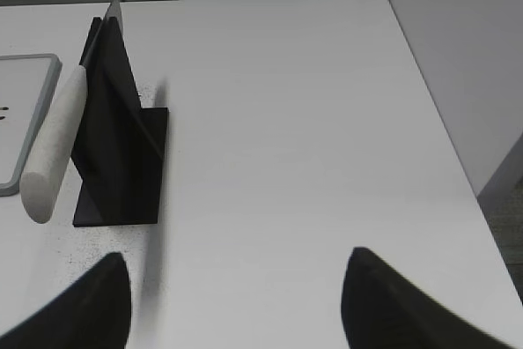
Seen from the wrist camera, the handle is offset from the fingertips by 0.11 m left.
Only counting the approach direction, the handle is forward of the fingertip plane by 0.15 m.
